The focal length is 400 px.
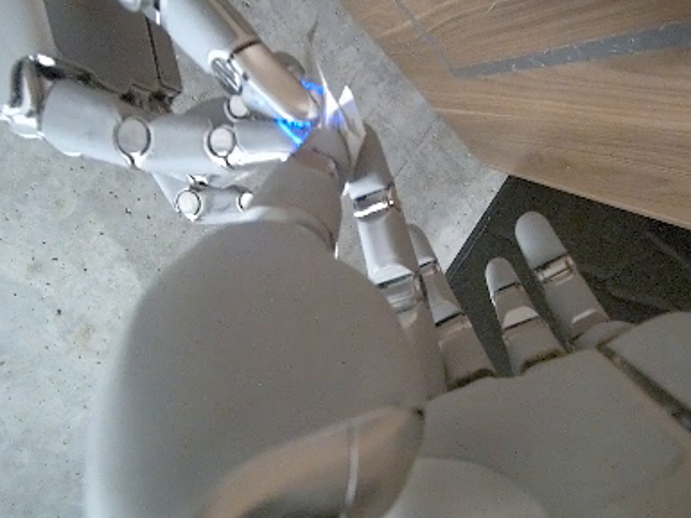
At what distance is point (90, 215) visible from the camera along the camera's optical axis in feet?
2.620

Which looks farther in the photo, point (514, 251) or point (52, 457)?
point (52, 457)

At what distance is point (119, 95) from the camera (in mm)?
209

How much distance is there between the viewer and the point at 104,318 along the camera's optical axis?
33.49 inches

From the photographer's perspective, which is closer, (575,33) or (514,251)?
(575,33)

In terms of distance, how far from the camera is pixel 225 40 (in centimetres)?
15.3

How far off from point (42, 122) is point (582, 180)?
59.0 cm

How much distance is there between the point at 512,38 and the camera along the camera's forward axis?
0.409m

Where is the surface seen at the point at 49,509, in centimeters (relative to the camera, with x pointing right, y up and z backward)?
(-60.3, -48.7, -94.4)

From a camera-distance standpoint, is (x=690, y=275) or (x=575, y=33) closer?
(x=575, y=33)

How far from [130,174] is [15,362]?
1.271 ft

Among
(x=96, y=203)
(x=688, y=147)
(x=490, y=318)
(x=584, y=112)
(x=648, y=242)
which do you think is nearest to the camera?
(x=688, y=147)

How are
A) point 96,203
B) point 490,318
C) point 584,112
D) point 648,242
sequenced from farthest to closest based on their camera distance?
point 96,203 → point 490,318 → point 648,242 → point 584,112

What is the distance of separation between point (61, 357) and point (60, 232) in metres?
0.225

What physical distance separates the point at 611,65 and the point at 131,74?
1.166 ft

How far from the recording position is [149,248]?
827mm

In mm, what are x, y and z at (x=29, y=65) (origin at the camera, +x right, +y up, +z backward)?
(-114, 65, -178)

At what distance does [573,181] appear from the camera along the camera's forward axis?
0.575 metres

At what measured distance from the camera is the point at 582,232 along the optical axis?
1.928 ft

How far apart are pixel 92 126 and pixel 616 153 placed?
478mm

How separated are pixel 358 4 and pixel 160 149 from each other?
62.2 centimetres

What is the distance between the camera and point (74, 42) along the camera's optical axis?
18.7 centimetres

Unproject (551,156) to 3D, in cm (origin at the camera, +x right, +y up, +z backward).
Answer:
(31.0, 14.2, -56.0)
